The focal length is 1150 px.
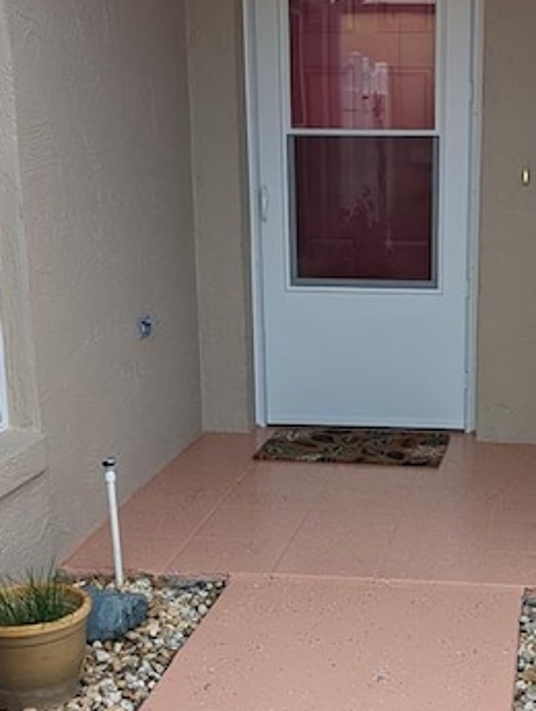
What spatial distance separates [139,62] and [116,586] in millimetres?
2241

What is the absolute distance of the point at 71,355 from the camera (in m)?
4.39

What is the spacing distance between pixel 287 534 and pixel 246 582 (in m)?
0.45

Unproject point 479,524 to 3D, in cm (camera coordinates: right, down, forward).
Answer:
(85, 68, 454)

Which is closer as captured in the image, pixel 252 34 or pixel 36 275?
pixel 36 275

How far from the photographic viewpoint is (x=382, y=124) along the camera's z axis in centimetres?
559

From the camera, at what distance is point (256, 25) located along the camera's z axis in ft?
18.5

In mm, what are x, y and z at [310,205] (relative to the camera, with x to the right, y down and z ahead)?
(219, -739, 5770)

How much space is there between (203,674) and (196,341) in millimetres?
2610

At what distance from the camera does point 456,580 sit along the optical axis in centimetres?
402

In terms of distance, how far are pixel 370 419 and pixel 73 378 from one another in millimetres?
1974

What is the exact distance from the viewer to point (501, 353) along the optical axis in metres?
5.60

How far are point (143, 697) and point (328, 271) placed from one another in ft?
9.45

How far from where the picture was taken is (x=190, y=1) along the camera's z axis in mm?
5608

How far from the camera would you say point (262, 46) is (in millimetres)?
5637

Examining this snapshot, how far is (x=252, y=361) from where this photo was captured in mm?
5913

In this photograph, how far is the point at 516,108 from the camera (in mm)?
5351

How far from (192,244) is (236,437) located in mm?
987

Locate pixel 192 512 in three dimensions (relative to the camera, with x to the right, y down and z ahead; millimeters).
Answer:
(-305, 653, 4797)
